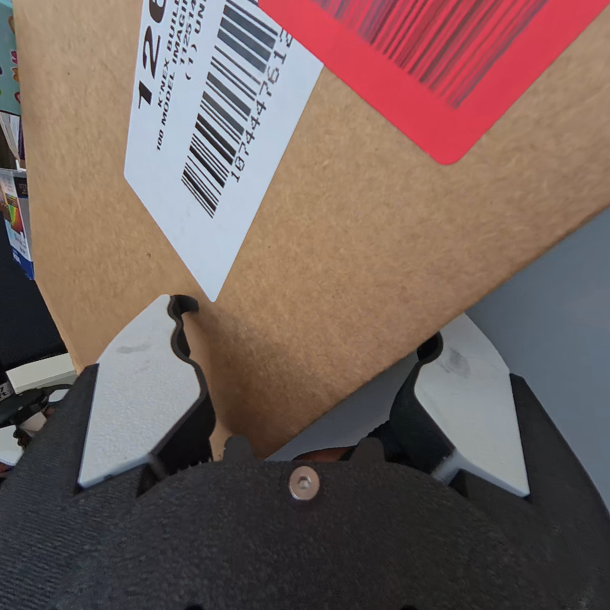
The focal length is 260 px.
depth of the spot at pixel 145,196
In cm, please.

Roughly 12.7 cm from the viewpoint.

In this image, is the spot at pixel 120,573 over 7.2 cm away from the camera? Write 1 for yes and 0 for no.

0

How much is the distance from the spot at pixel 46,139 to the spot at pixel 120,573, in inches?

I'd say 10.6 in.

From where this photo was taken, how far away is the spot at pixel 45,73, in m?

Its depth is about 0.157 m.

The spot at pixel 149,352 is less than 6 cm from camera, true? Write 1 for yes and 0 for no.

0

